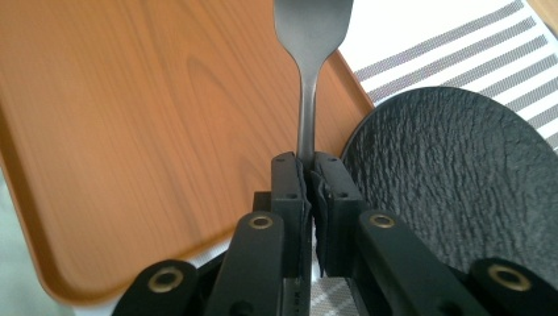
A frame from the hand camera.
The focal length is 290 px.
Q1. Looking at this photo, what's the depth of the black textured plate at (454,178), in millimeters?
A1. 231

Q2. Tell me how far into the scene the striped mat at (454,55) sits, measured from the camera. [millimeters]
A2. 284

Q3. At what distance from the camera does the wooden tray at (132,112) appear, in millimeters?
A3. 226

Q4. which one is more distant pixel (186,108) or pixel (291,194)
A4. pixel (186,108)

Q5. How far away from the viewer does pixel (209,15) sit, in millimeters?
A5. 259

Q6. what depth is pixel (475,208) at
[millimeters]
A6. 228

Q7. Would pixel (363,88) be farther from the viewpoint than pixel (536,28)? Reply YES or NO.
A7. NO

Q8. Need depth of pixel (202,94) from the camera. [millimeters]
A8. 238

